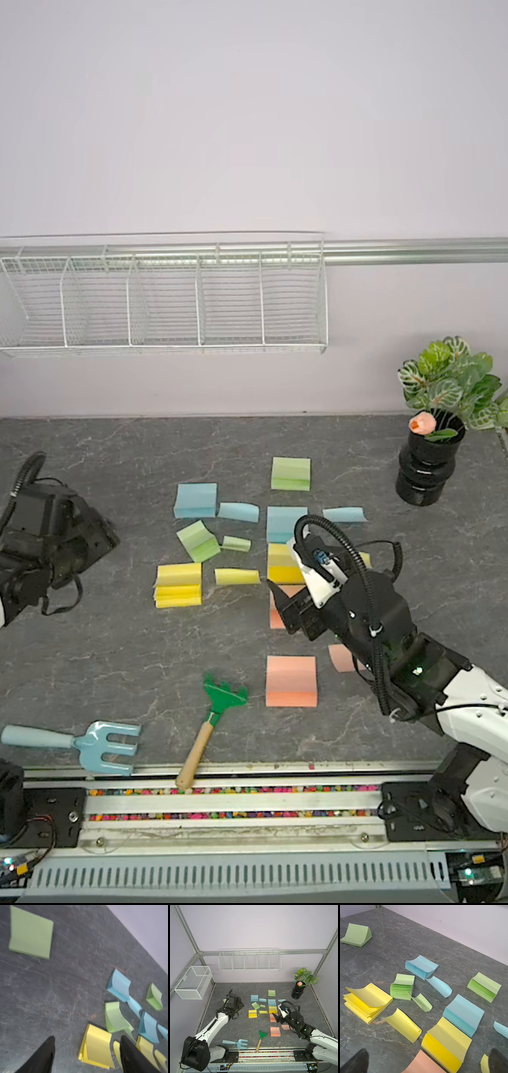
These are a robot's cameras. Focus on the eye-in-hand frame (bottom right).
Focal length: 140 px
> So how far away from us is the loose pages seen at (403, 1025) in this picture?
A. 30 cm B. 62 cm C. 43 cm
A
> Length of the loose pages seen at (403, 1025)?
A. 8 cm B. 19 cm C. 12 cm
A
